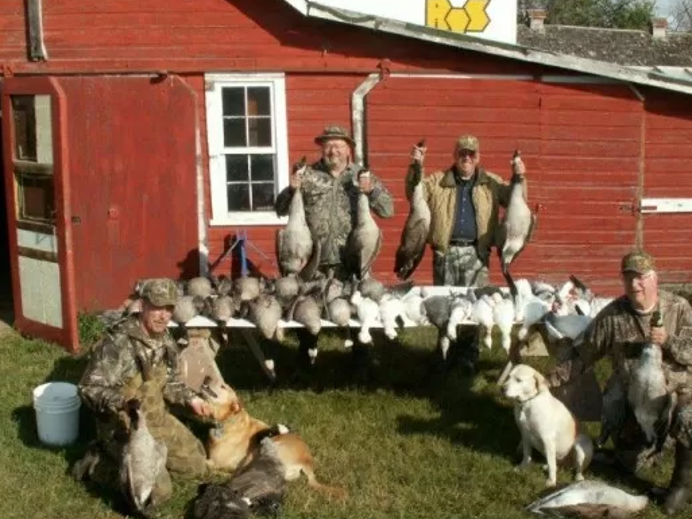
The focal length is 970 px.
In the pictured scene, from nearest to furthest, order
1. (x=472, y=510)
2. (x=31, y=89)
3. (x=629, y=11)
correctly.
1. (x=472, y=510)
2. (x=31, y=89)
3. (x=629, y=11)

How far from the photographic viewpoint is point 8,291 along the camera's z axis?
12.3 metres

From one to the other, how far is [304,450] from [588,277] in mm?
5787

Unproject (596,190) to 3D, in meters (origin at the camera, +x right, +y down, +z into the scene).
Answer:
(2.80, -0.77, 10.85)

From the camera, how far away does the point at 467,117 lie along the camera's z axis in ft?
34.9

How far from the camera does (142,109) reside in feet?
33.7

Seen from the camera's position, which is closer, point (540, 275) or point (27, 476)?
point (27, 476)

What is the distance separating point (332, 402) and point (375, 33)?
14.5 ft

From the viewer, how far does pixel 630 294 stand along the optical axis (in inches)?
235

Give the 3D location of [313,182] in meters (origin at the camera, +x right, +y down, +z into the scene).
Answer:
(-0.25, -0.60, 7.59)

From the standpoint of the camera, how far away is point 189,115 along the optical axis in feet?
34.0

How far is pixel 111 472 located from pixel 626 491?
10.6 ft

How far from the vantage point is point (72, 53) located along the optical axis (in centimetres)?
1029

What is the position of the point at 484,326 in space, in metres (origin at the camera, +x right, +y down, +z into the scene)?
(0.99, 0.48, 6.95)

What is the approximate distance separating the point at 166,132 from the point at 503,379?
549 centimetres

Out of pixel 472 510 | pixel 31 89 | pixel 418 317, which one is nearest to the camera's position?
pixel 472 510

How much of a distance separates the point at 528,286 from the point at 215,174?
14.6 ft

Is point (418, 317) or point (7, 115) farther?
point (7, 115)

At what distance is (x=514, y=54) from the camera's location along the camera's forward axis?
33.6 feet

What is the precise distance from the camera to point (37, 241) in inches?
378

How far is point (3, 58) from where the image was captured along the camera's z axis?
10.2 metres

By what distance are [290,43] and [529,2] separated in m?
42.6
